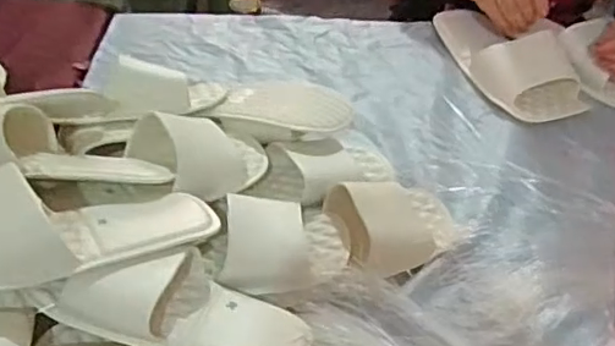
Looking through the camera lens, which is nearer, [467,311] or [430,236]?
[467,311]

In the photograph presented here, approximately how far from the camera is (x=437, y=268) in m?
0.65

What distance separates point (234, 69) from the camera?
0.93 metres

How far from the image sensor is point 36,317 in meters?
0.54

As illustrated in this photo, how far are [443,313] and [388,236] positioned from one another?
0.292 ft

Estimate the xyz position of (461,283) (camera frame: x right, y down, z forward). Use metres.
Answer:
(0.144, 0.104, 0.643)

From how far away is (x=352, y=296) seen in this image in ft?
2.04

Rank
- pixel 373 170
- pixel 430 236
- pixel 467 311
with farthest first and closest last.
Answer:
pixel 373 170 → pixel 430 236 → pixel 467 311

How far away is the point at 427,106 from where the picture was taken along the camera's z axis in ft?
2.85

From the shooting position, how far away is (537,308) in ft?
2.02

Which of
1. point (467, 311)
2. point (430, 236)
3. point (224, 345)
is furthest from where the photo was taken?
point (430, 236)

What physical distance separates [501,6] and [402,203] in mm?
358

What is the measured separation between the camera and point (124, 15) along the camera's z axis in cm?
103.0

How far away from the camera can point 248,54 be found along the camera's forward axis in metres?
0.95

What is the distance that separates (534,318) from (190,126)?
36.4cm

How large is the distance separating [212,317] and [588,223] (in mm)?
403

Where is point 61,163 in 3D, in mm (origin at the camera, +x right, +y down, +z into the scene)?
(-222, -8, 626)

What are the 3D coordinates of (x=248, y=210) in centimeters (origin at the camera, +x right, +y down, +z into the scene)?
(-5.4, 3.5, 62.9)

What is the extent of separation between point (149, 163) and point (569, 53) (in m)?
0.55

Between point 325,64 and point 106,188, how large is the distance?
1.292ft

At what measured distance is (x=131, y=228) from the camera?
1.846 feet

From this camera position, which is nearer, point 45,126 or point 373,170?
point 45,126

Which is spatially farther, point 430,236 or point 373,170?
point 373,170
